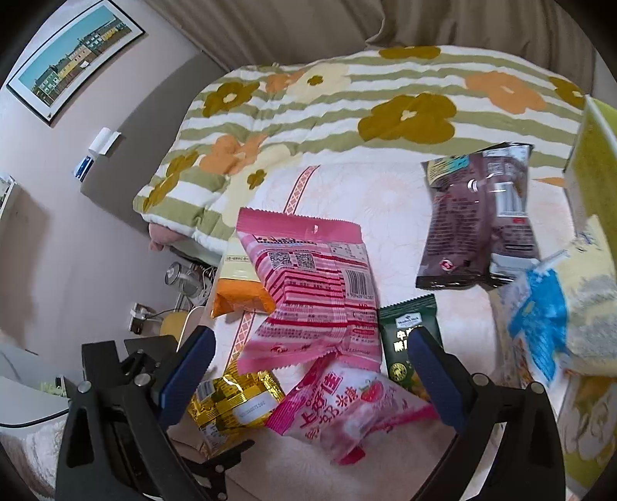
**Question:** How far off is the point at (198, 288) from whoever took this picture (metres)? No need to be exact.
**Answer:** 1.17m.

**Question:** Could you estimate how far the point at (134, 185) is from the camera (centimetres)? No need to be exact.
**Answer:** 87cm.

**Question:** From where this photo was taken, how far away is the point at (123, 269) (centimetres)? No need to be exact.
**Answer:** 96cm.

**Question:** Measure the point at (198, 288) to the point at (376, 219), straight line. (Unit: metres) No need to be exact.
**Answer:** 1.17m.

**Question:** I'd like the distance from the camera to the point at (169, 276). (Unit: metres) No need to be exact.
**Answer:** 1.09m.

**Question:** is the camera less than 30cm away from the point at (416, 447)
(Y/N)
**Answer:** Y.

